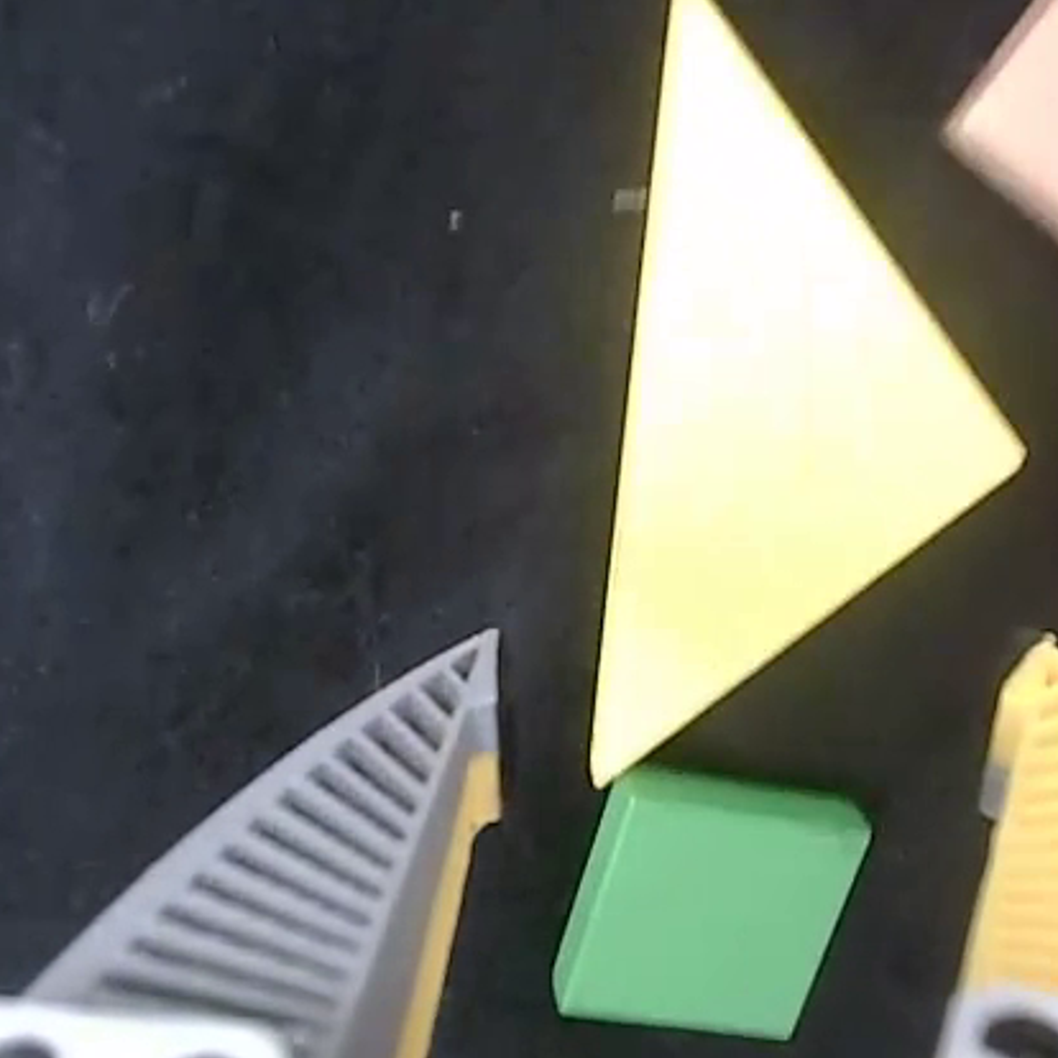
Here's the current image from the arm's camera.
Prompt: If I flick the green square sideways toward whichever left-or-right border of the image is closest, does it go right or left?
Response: right

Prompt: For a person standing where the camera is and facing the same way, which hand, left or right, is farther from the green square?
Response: left

